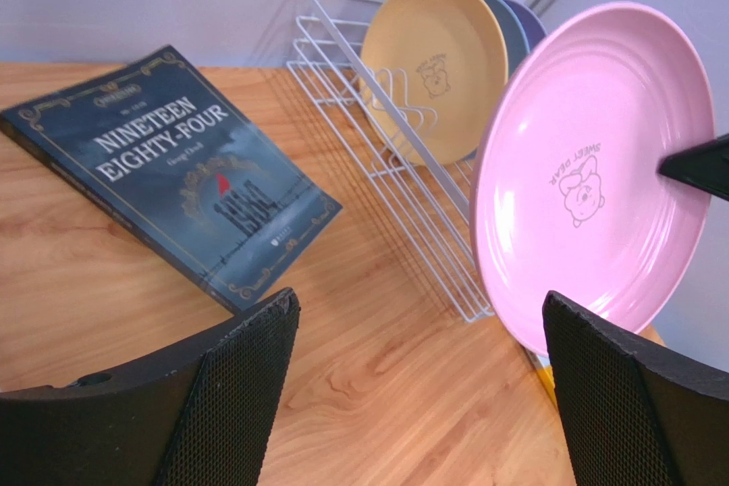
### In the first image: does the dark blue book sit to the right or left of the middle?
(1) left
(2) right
(1)

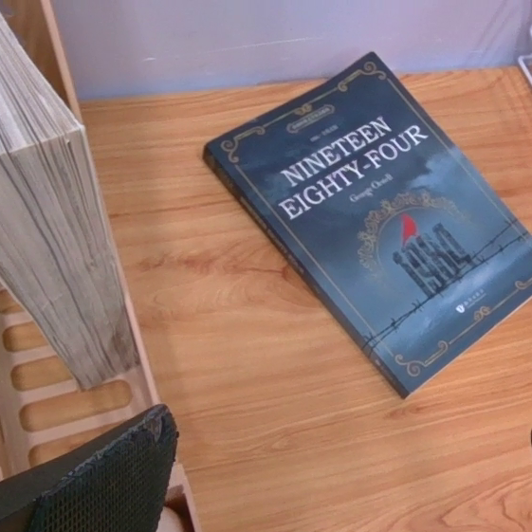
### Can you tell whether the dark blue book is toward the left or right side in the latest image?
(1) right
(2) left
(1)

